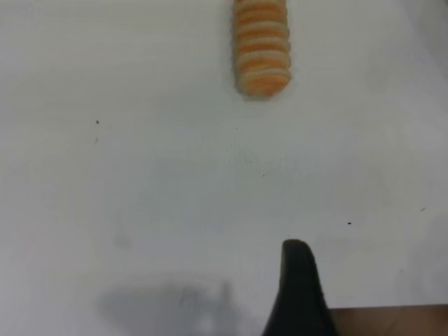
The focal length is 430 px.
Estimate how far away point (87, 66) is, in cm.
48.8
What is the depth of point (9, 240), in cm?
43.5
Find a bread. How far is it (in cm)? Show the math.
Pixel: (260, 22)
Edge pixels: (234, 48), (290, 48)
Size in the image = 290 - 234 = 56 px
True size ≈ 6.2 cm
Distance = focal length × true size / size in the image = 430 × 6.2 / 56 = 47.6 cm
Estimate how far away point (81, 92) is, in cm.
48.0
